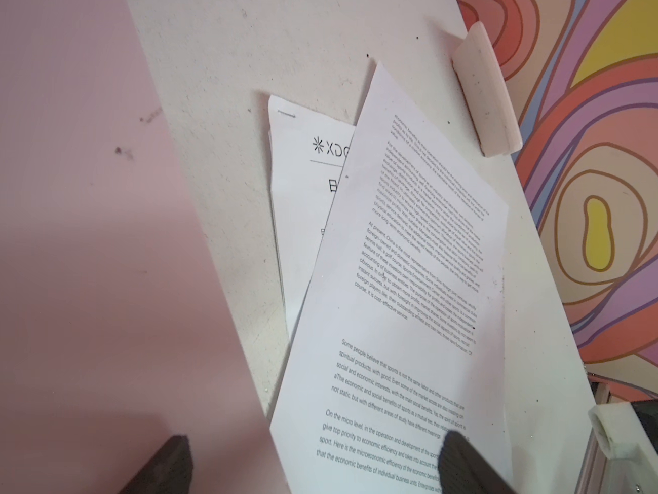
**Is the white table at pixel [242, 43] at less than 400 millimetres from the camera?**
Yes

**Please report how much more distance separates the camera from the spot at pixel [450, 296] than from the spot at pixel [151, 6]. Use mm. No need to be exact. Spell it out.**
One hundred twenty-one millimetres

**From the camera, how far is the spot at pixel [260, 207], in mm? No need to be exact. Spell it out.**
One hundred ninety-two millimetres

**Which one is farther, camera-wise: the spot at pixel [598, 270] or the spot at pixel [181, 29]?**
The spot at pixel [598, 270]

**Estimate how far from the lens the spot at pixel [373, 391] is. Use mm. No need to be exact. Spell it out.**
Two hundred seventeen millimetres

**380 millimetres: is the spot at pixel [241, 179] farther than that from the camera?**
No

